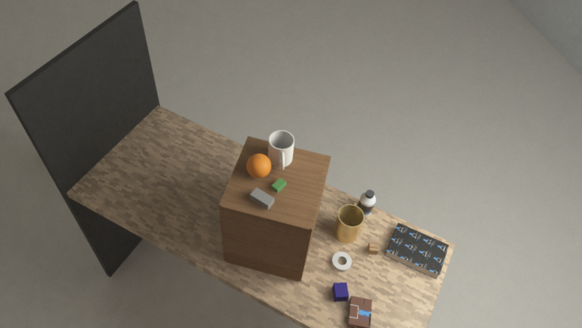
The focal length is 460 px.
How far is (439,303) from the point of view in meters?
2.26

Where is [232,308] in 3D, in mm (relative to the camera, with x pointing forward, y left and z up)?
(2167, 272, -674)

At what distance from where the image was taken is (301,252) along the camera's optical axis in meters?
1.36

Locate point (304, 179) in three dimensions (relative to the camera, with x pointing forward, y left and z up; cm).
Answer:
(135.3, -4.1, -4.7)

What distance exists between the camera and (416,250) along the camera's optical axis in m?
1.59

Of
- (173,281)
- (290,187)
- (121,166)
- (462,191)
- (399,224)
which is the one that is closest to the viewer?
(290,187)

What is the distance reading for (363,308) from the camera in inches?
57.29

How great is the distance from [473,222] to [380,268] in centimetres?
120.9

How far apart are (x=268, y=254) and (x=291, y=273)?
118 millimetres

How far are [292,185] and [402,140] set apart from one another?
1.72 m

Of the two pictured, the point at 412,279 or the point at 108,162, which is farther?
the point at 108,162

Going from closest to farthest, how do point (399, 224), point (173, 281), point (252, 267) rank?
point (252, 267), point (399, 224), point (173, 281)

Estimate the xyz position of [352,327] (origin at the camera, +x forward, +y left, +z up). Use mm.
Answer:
(1436, -191, -505)

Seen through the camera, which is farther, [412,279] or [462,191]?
[462,191]

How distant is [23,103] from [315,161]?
2.828ft

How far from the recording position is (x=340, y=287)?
1478 mm

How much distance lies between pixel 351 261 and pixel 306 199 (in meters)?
0.38

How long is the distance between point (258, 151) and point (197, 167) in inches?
17.97

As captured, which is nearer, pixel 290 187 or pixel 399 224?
pixel 290 187

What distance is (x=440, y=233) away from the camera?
8.198 ft

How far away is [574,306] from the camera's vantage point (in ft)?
7.54

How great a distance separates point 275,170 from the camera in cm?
136.5

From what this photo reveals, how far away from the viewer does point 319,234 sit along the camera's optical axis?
5.369 ft
